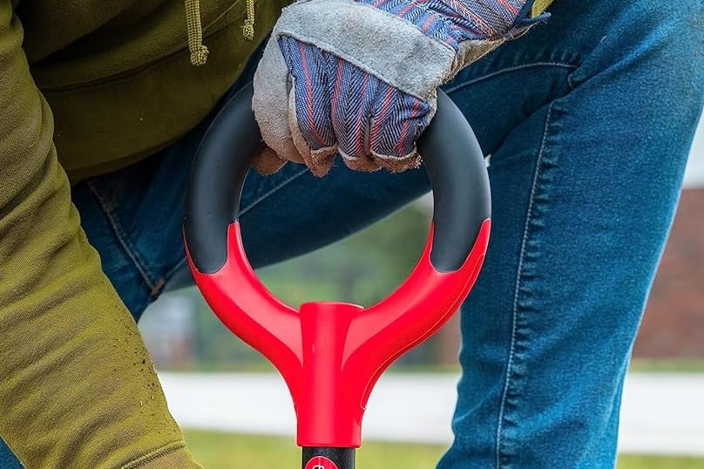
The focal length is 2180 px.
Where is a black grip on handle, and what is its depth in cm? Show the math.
Pixel: (246, 140)
Opposite edges: (188, 182), (489, 182)
Span in pixels = 489 - 188 = 301 px
True span ≈ 17.8 cm
Depth = focal length × true span / span in pixels = 2180 × 17.8 / 301 = 128.9 cm
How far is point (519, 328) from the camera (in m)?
1.501
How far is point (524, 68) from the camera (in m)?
1.480
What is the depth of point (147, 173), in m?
1.546
